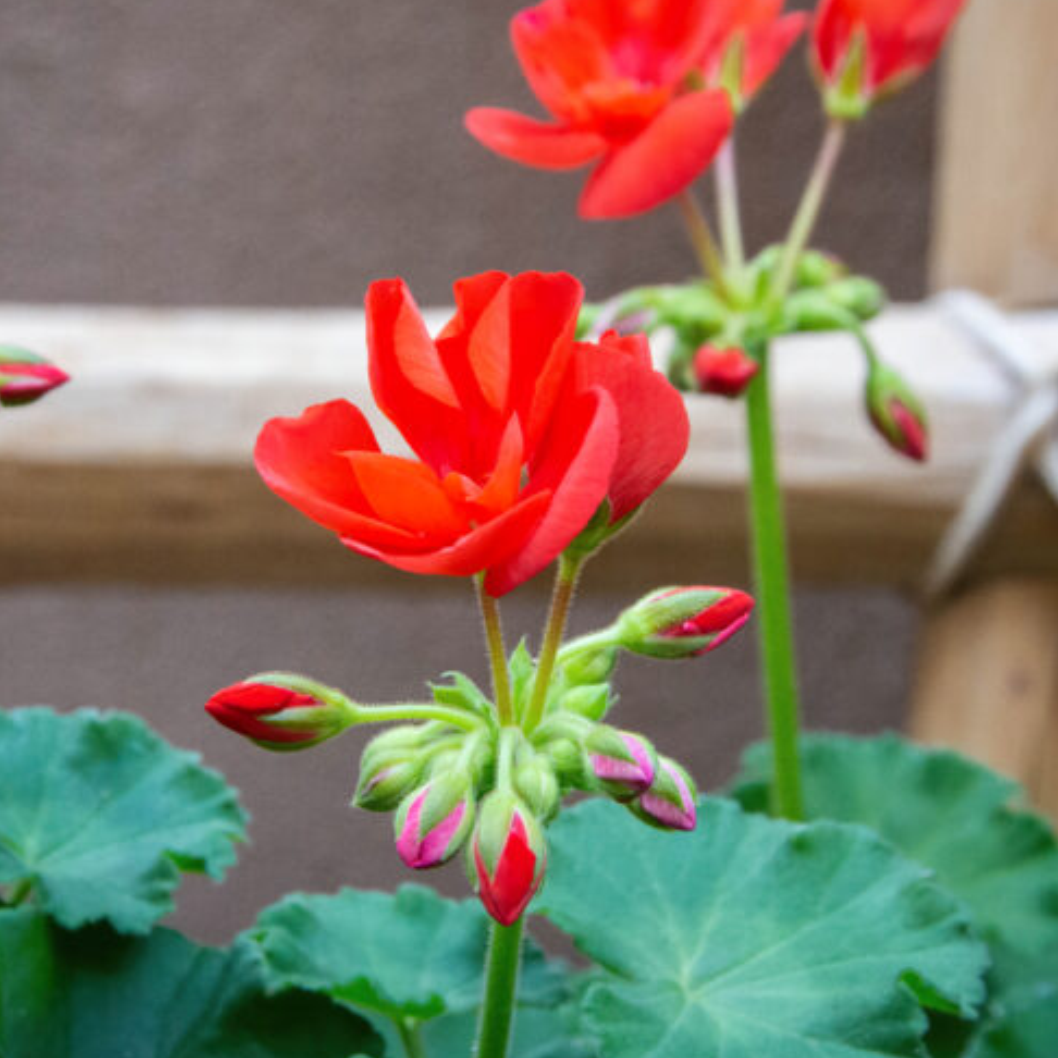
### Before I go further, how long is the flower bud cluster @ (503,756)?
About 6.4 cm.

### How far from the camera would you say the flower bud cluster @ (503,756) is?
About 35.7 cm.

